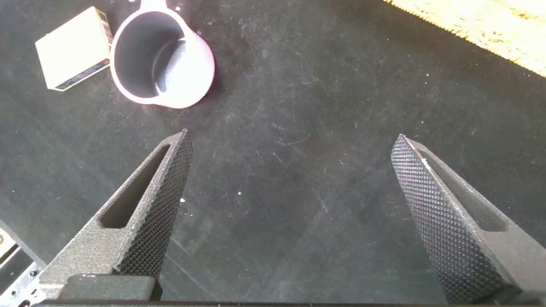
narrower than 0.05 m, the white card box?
no
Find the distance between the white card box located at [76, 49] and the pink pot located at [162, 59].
0.108 m
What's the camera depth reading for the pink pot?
0.308 m
